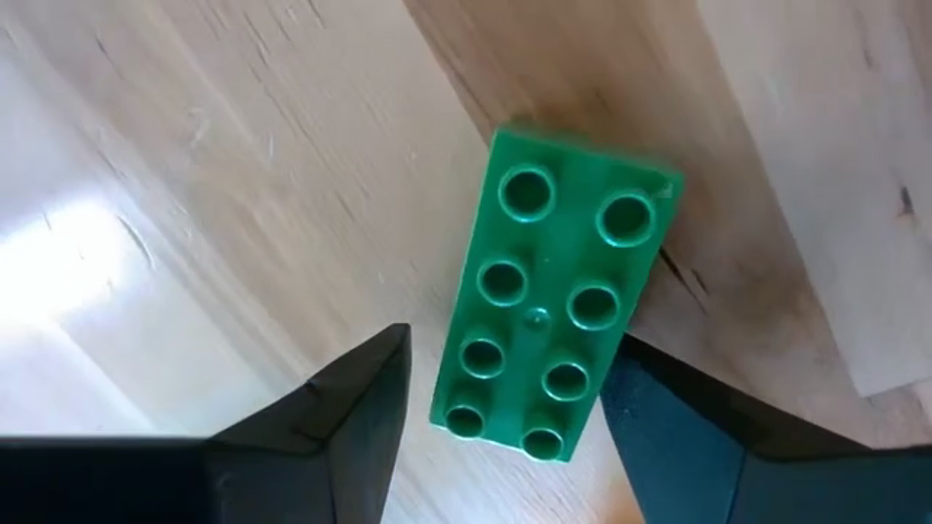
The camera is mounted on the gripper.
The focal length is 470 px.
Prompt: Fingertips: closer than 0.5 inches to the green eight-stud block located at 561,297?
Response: no

